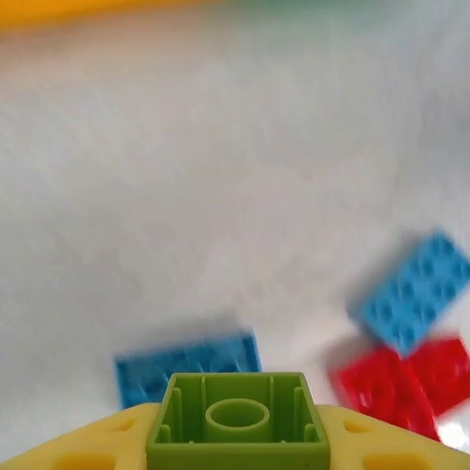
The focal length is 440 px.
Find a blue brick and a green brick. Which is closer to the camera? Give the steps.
Blue brick: pixel (408, 303), depth ≈ 21.4 cm
Green brick: pixel (238, 453), depth ≈ 6.8 cm
Compare the depths: 6.8 < 21.4
Closer to the camera: green brick
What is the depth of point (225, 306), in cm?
22.2
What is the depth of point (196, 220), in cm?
22.7
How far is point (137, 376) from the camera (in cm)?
19.0
